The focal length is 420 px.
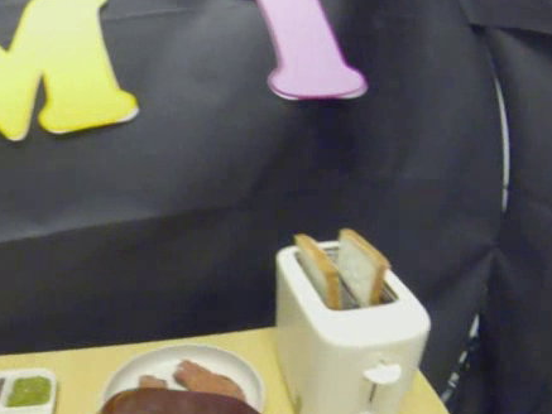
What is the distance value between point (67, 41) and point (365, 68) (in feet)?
1.583

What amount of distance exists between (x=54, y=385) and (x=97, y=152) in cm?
38.9

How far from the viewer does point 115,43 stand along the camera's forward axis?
556 mm

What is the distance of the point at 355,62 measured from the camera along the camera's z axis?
0.666m

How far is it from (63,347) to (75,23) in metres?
0.629

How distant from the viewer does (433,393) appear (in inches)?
17.13

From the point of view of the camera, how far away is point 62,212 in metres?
0.557

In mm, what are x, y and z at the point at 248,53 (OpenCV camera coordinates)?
(-16, -277, 612)

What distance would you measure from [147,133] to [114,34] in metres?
0.193

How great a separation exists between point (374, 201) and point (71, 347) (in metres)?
0.608

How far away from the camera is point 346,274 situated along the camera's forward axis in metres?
0.462

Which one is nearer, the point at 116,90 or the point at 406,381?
the point at 406,381

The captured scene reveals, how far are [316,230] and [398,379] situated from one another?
368 millimetres

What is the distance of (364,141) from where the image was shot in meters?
0.690

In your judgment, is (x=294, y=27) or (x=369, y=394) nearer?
(x=369, y=394)

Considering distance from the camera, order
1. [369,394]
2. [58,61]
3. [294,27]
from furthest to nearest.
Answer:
[294,27], [58,61], [369,394]

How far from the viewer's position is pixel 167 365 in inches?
18.36

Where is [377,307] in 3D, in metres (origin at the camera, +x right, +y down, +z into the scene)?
(0.101, 0.097, 0.371)

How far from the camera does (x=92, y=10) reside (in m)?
0.538

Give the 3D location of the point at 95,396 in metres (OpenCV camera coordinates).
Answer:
(-0.209, 0.263, 0.408)

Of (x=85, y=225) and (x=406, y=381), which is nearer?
(x=406, y=381)

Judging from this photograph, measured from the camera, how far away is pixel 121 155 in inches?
22.71

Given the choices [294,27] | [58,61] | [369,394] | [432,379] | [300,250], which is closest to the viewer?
[369,394]
